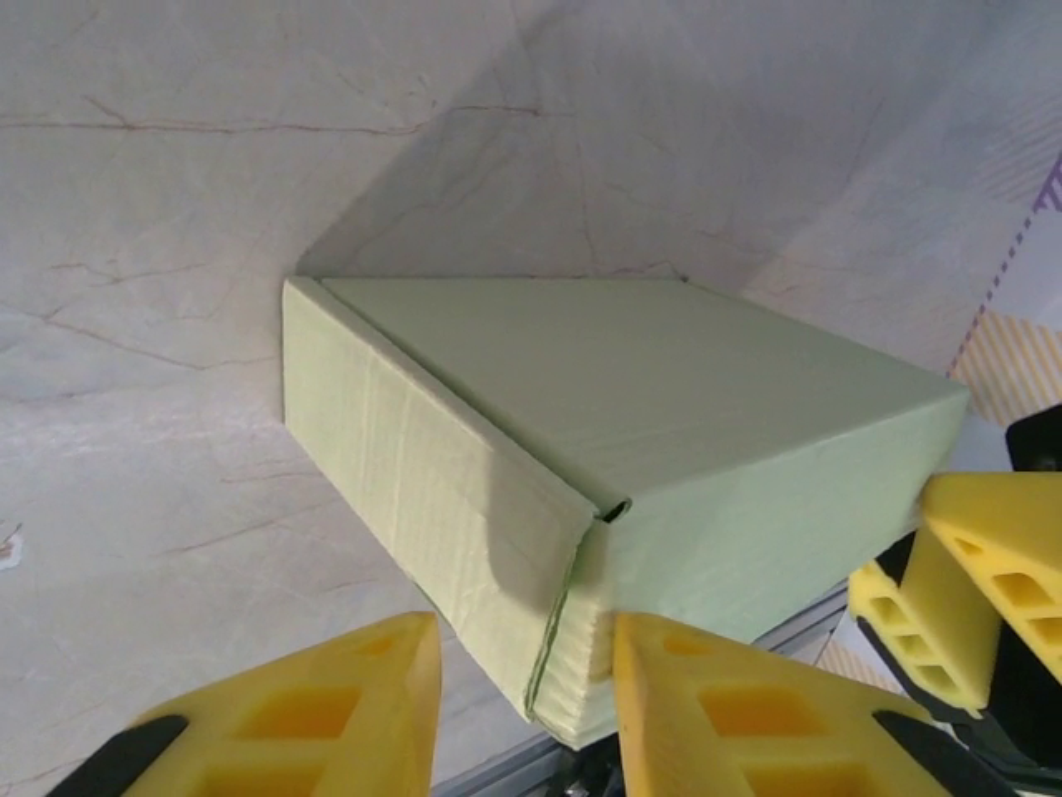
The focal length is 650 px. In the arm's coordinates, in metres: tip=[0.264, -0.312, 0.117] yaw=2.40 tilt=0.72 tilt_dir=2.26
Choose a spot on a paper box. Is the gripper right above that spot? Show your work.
Paper box: at (566, 452)
Where the gripper would land: (511, 632)
Gap right in the image ≈ 0.014 m
Gap up in the image ≈ 0.023 m
Image right, in the arm's axes = (cos(yaw), sin(yaw)) = (cos(2.40), sin(2.40)) = (-0.737, 0.675)
Image up, in the arm's axes = (-sin(yaw), cos(yaw)) = (-0.675, -0.737)
Move = gap right × image right + gap up × image up = 0.014 × (-0.737, 0.675) + 0.023 × (-0.675, -0.737) = (-0.026, -0.008) m
Target = tip + move = (0.264, -0.312) + (-0.026, -0.008) = (0.238, -0.320) m
Distance to move = √((-0.026)² + (-0.008)²) = 0.027 m
Lined up (within 0.02 m)? 0.027 ≥ 0.02, so no
